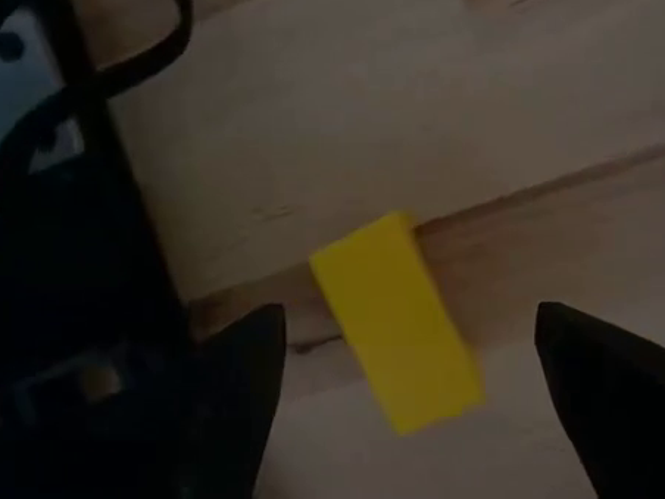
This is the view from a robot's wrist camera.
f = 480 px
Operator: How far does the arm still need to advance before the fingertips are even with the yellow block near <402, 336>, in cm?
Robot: 2.4
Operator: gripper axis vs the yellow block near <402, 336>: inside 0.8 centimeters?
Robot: No.
